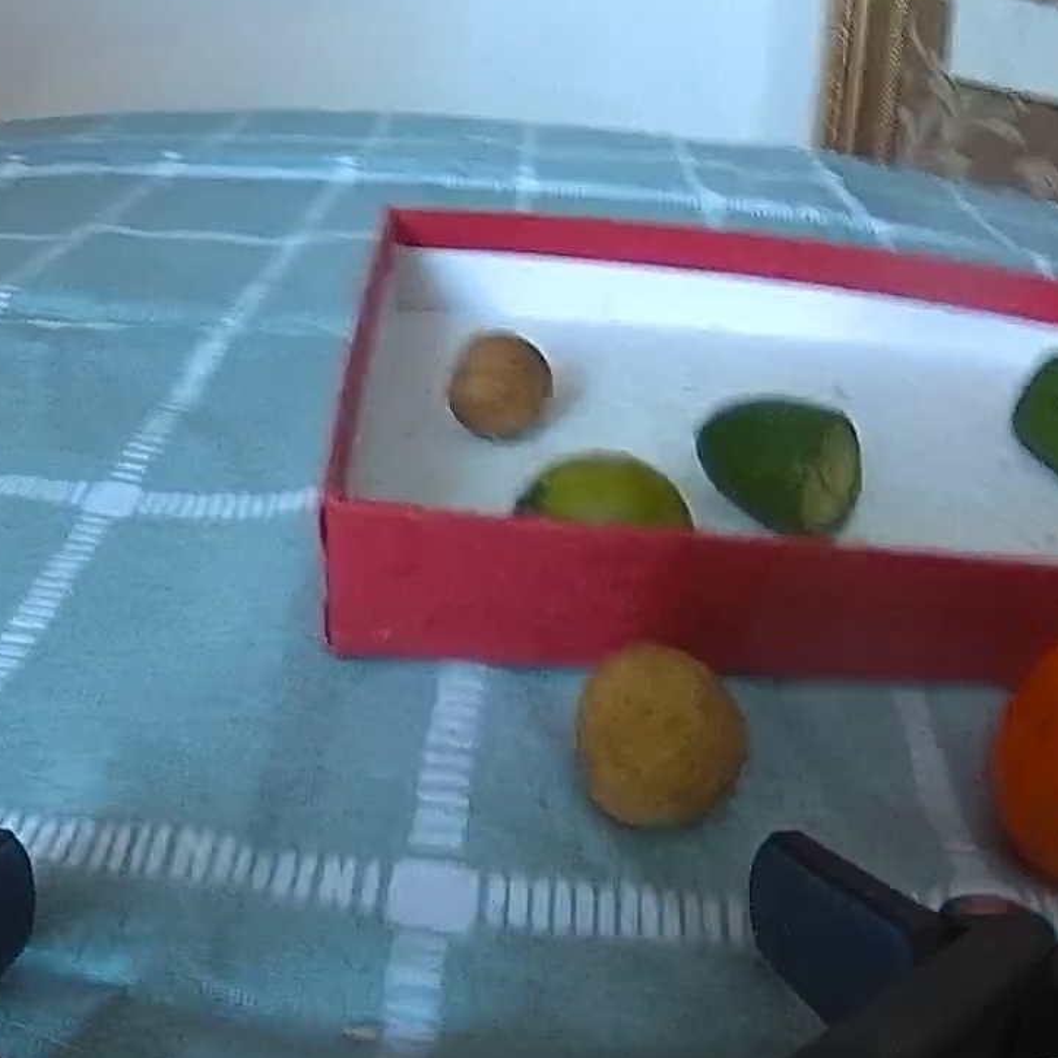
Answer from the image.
Distance (the red box at (718, 595), the small yellow-brown fruit at (661, 734)) = 1.5 in
required jaw opening for the small yellow-brown fruit at (661, 734) = 1.0 in
